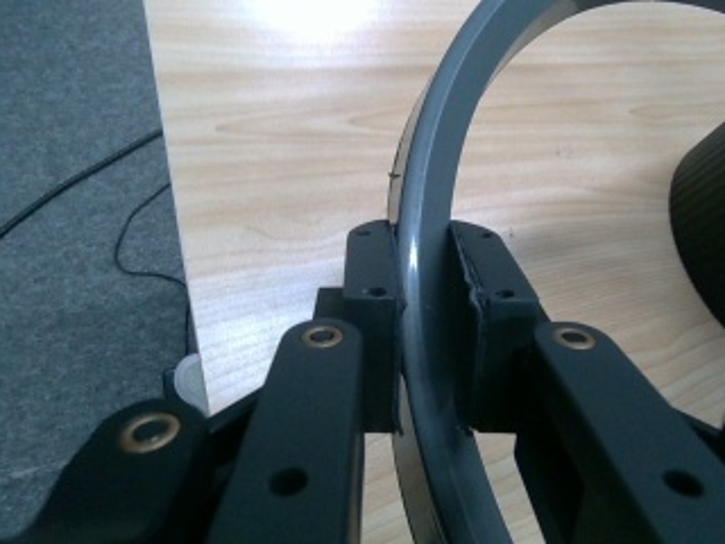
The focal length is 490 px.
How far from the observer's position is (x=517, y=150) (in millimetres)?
313

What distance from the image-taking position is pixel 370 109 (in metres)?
0.30

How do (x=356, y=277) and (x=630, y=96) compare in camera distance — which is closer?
(x=356, y=277)

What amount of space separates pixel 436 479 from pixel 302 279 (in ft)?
0.57

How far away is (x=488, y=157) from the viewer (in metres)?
0.31

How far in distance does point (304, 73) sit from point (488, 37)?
206 mm

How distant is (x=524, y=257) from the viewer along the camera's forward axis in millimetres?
283

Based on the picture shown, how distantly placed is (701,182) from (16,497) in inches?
35.12

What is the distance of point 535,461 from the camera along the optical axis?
0.08 m

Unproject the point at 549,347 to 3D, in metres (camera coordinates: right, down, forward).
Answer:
(0.028, 0.011, 0.071)

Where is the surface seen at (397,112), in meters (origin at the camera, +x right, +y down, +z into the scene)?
(0.022, -0.099, 0.303)

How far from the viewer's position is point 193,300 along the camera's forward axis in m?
0.23

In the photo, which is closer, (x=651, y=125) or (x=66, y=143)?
(x=651, y=125)

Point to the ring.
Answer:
(422, 227)

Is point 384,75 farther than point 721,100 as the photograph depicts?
No

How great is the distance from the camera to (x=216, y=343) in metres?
0.23

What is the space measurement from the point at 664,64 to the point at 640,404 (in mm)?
431

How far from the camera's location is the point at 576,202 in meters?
0.31
